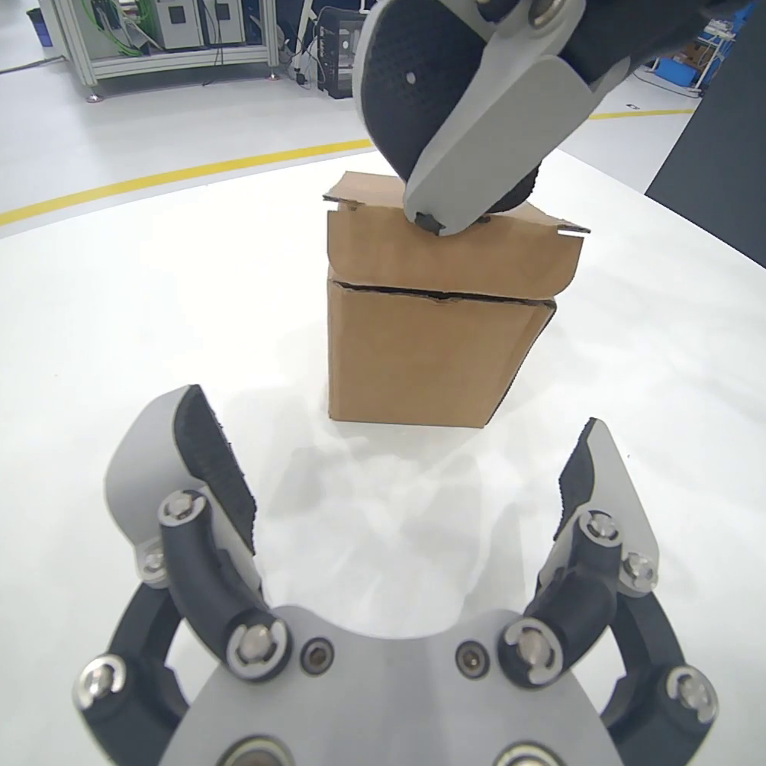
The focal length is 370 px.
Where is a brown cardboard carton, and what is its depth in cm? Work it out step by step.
Location: (434, 323)
Edges: (328, 295), (555, 307)
Size in the image = √((555 - 328)² + (307 - 295)²) = 227 px
True size ≈ 8.3 cm
Distance from the camera = focal length × true size / size in the image = 370 × 8.3 / 227 = 13.5 cm
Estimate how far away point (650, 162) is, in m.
2.39
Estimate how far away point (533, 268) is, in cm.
12.0
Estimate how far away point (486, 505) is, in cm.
16.8
